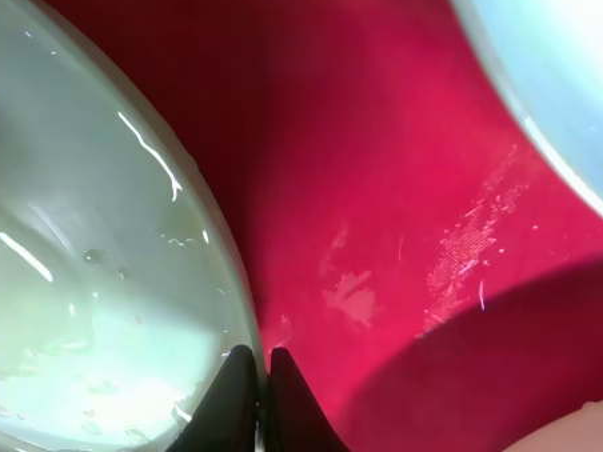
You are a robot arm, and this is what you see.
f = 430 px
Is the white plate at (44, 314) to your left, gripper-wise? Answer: yes
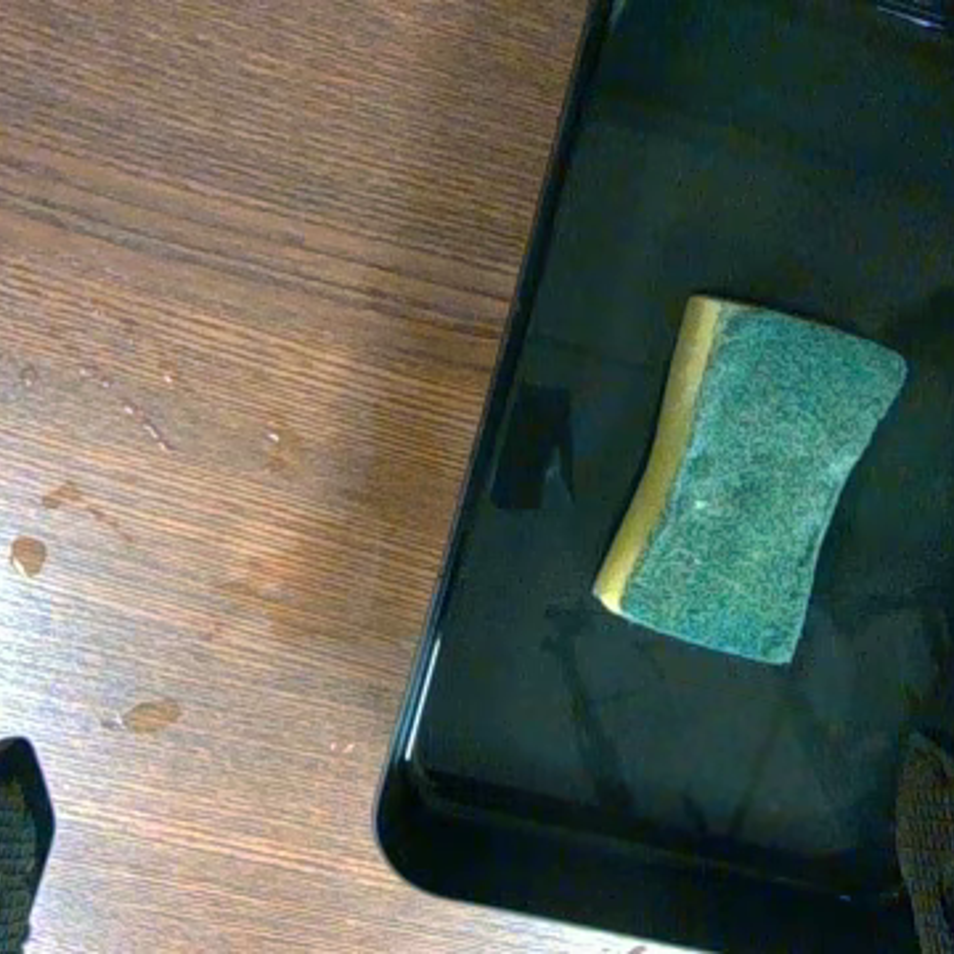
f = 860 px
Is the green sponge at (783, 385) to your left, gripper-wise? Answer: no
